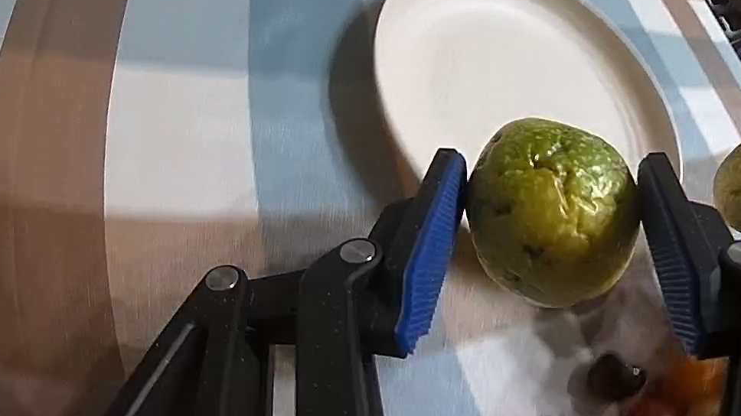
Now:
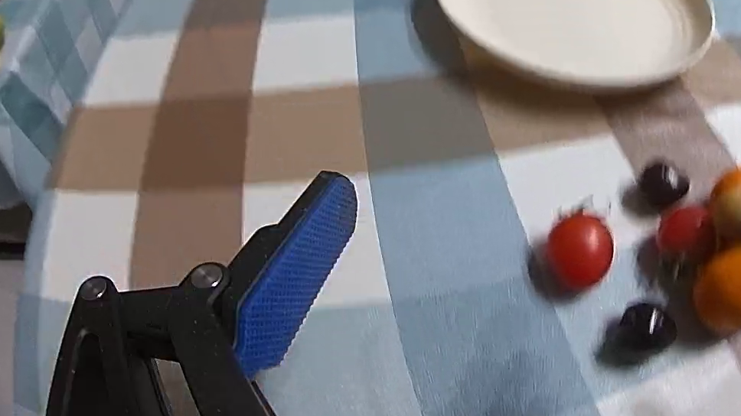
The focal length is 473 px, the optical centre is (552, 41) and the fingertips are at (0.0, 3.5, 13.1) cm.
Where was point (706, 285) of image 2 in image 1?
out of view
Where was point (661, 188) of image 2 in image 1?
[619, 384]
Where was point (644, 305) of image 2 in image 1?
out of view
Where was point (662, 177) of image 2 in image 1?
[621, 374]
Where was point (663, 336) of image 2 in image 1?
out of view
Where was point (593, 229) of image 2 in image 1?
out of view
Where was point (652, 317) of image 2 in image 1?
out of view
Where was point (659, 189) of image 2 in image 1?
[617, 384]
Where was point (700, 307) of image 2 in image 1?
out of view
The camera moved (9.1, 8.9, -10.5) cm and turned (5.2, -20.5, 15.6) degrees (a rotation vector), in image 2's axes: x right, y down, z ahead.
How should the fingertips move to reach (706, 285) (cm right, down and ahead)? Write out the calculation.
Match in image 1: out of view, so can't triangulate
Depth ≈ 19.5 cm
Right of the camera ≈ 7.4 cm
Down from the camera ≈ 11.7 cm
From the fingertips = (right, down, depth) - fingertips = (7.4, 11.7, 19.5) - (0.0, 3.5, 13.1) = (7.4, 8.2, 6.4) cm
Between the fingers? no
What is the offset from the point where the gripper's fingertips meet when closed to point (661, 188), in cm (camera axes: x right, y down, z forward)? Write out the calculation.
Match in image 1: (619, 384)
Lens distortion: too large to triangulate
Depth ≈ 24.8 cm
Right of the camera ≈ 6.1 cm
Down from the camera ≈ 8.2 cm
From the fingertips = (right, down, depth) - fingertips = (6.1, 8.2, 24.8) - (0.0, 3.5, 13.1) = (6.1, 4.7, 11.7) cm
Between the fingers? no
